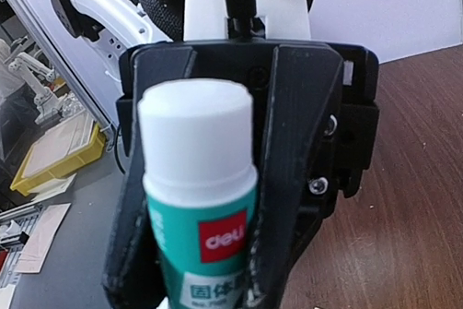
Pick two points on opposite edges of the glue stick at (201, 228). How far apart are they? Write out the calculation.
Actual span: about 1.6 cm
Opposite edges: (154, 232), (246, 226)
Span in pixels = sqrt((246 - 154)^2 + (232 - 226)^2) = 92 px
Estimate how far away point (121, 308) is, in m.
0.051
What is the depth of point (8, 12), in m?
0.676
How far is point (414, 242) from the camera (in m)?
0.330
